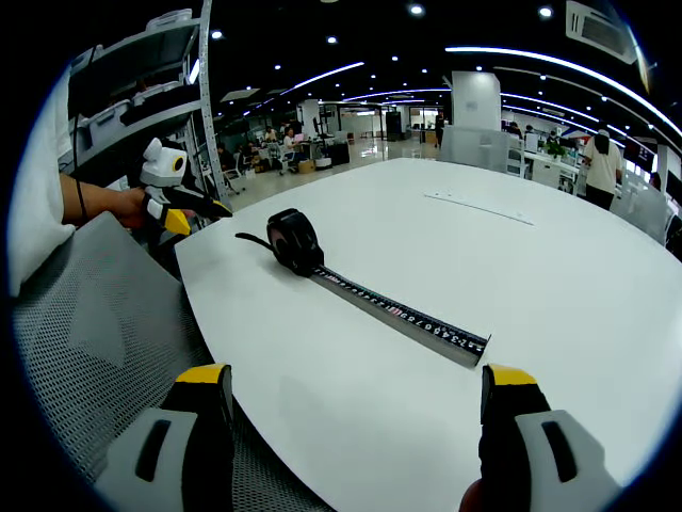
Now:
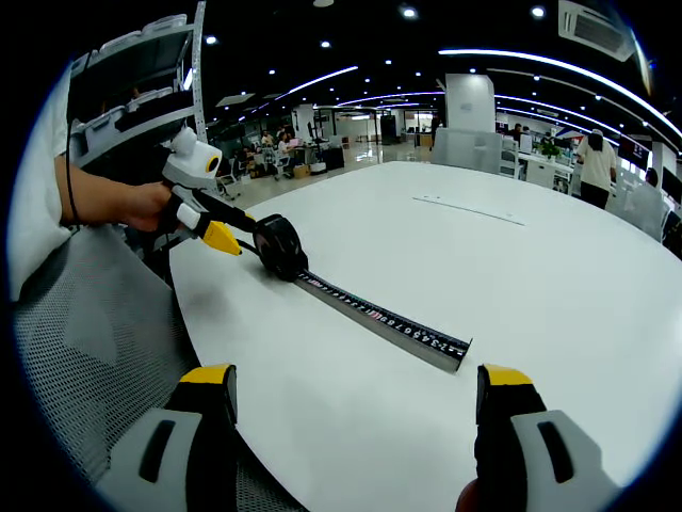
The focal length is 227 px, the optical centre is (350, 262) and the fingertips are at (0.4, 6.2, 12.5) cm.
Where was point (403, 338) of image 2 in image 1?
[423, 334]
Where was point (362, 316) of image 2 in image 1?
[382, 312]
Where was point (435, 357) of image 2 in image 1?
[454, 353]
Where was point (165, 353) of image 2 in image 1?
[175, 347]
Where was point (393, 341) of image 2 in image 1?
[413, 337]
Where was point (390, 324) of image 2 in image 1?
[410, 321]
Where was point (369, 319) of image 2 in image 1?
[388, 315]
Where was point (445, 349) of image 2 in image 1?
[464, 345]
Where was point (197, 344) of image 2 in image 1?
[208, 337]
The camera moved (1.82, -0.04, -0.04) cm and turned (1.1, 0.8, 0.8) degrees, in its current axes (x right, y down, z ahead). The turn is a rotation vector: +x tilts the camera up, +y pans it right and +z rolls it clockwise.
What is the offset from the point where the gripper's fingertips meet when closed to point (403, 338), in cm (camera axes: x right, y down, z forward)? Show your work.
Same point in image 1: (423, 334)
Lens distortion: too large to triangulate
Depth by eye ≈ 20.5 cm
Right of the camera ≈ 5.0 cm
Down from the camera ≈ 7.3 cm
From the fingertips = (right, down, depth) − fingertips = (5.0, 7.3, 20.5) − (0.4, 6.2, 12.5) = (4.6, 1.1, 8.0) cm
Between the fingers? no
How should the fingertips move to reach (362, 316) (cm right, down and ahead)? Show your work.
Same point in image 1: (382, 312)
Lens distortion: small
With the camera's turn undone = (382, 312) rotated by (-1.1, -0.8, -0.8) degrees = (380, 316)
Disparity in x = 380 − 362 = 18 px
Pixels from centre = 380 − 350 = 30 px
Depth = (focal length × move right − pixels from centre × move ahead) ÷ disparity = (227 × 1.82 − 30 × (-0.04)) ÷ 18 = (413.14 − (-1.2)) ÷ 18 = 414.34 ÷ 18 = 23.0 cm
Right of the camera ≈ 1.3 cm
Down from the camera ≈ 5.6 cm
From the fingertips = (right, down, depth) − fingertips = (1.3, 5.6, 23.0) − (0.4, 6.2, 12.5) = (0.9, -0.6, 10.5) cm
Between the fingers? no
